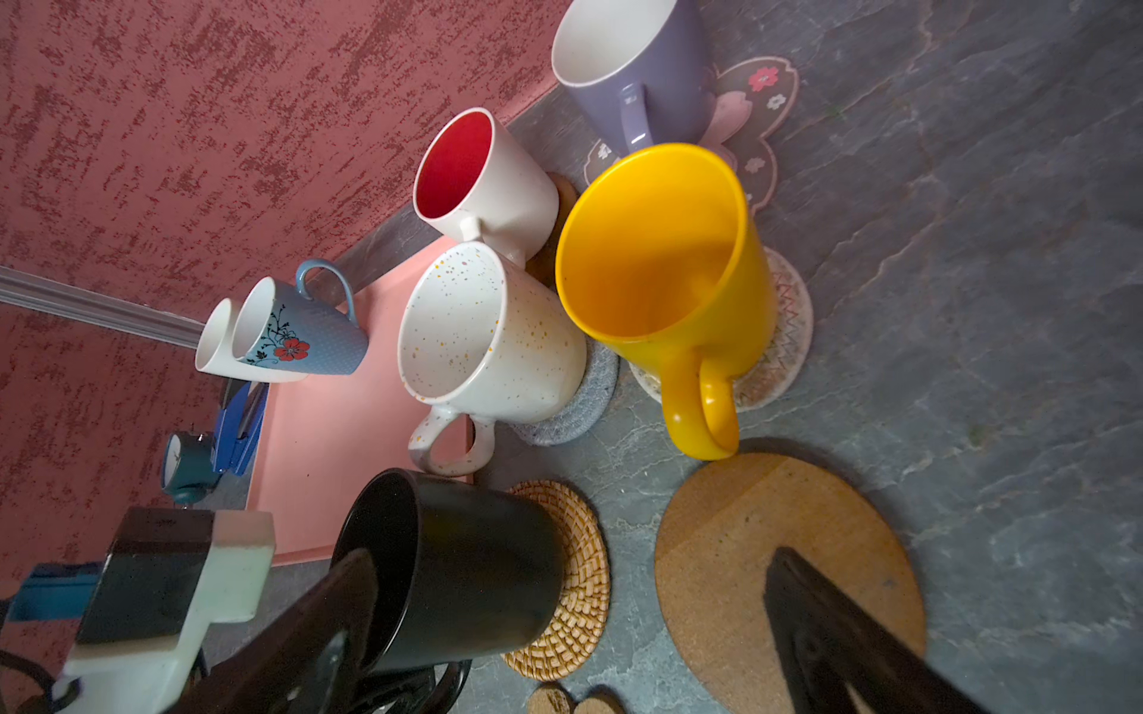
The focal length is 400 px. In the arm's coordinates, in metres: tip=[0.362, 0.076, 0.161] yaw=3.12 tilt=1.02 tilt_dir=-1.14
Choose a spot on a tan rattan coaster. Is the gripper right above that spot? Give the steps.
Tan rattan coaster: at (561, 650)
Going straight down, the gripper lands at: (723, 550)
Error right in the image ≈ -0.102 m
Error up in the image ≈ -0.051 m
Image right, in the arm's axes = (cos(yaw), sin(yaw)) = (cos(3.12), sin(3.12)) = (-1.000, 0.022)
Image up, in the arm's axes = (-sin(yaw), cos(yaw)) = (-0.022, -1.000)
Move = error right × image right + error up × image up = -0.102 × (-1.000, 0.022) + (-0.051) × (-0.022, -1.000) = (0.103, 0.049) m
New position = tip + move = (0.362, 0.076) + (0.103, 0.049) = (0.465, 0.125) m
Distance to move = √(0.103² + 0.049²) = 0.114 m
Lined up (within 0.02 m)? 0.114 ≥ 0.02, so no
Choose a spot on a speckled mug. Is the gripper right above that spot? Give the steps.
Speckled mug: at (502, 368)
Going straight down, the gripper lands at: (723, 550)
Error right in the image ≈ -0.076 m
Error up in the image ≈ 0.081 m
Image right, in the arm's axes = (cos(yaw), sin(yaw)) = (cos(3.12), sin(3.12)) = (-1.000, 0.022)
Image up, in the arm's axes = (-sin(yaw), cos(yaw)) = (-0.022, -1.000)
Move = error right × image right + error up × image up = -0.076 × (-1.000, 0.022) + 0.081 × (-0.022, -1.000) = (0.074, -0.083) m
New position = tip + move = (0.362, 0.076) + (0.074, -0.083) = (0.436, -0.007) m
Distance to move = √(0.074² + (-0.083)²) = 0.111 m
Lined up (within 0.02 m)? 0.111 ≥ 0.02, so no
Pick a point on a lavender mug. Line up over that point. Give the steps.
Lavender mug: at (633, 65)
Going straight down, the gripper lands at: (723, 550)
Error right in the image ≈ 0.011 m, ignoring height (the point only appears left of the landing spot because of the viewpoint)
Error up in the image ≈ 0.224 m
Image right, in the arm's axes = (cos(yaw), sin(yaw)) = (cos(3.12), sin(3.12)) = (-1.000, 0.022)
Image up, in the arm's axes = (-sin(yaw), cos(yaw)) = (-0.022, -1.000)
Move = error right × image right + error up × image up = 0.011 × (-1.000, 0.022) + 0.224 × (-0.022, -1.000) = (-0.016, -0.224) m
New position = tip + move = (0.362, 0.076) + (-0.016, -0.224) = (0.346, -0.148) m
Distance to move = √((-0.016)² + (-0.224)²) = 0.225 m
Lined up before moving (within 0.02 m)? 0.225 ≥ 0.02, so no
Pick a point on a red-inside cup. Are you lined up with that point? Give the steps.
Red-inside cup: at (454, 162)
Going straight down, the gripper lands at: (723, 550)
Error right in the image ≈ -0.144 m
Error up in the image ≈ 0.259 m
Image right, in the arm's axes = (cos(yaw), sin(yaw)) = (cos(3.12), sin(3.12)) = (-1.000, 0.022)
Image up, in the arm's axes = (-sin(yaw), cos(yaw)) = (-0.022, -1.000)
Move = error right × image right + error up × image up = -0.144 × (-1.000, 0.022) + 0.259 × (-0.022, -1.000) = (0.138, -0.262) m
New position = tip + move = (0.362, 0.076) + (0.138, -0.262) = (0.500, -0.186) m
Distance to move = √(0.138² + (-0.262)²) = 0.296 m
Lined up (within 0.02 m)? 0.296 ≥ 0.02, so no
